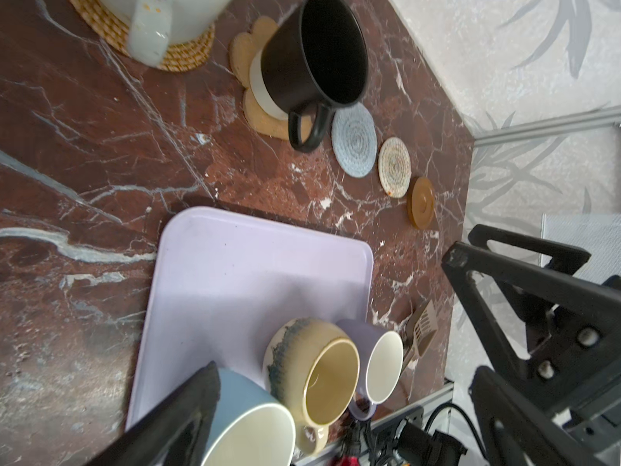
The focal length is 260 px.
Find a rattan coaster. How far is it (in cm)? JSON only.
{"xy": [186, 55], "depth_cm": 24.0}
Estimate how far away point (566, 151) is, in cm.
72.7
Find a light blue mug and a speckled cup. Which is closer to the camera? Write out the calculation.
Light blue mug: pixel (251, 434), depth ≈ 23.1 cm
Speckled cup: pixel (311, 360), depth ≈ 25.7 cm
Comparison: 23.1 < 25.7
Answer: light blue mug
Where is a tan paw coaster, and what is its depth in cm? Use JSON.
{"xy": [248, 42], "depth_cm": 28.1}
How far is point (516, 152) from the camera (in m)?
0.809
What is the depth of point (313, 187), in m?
0.364
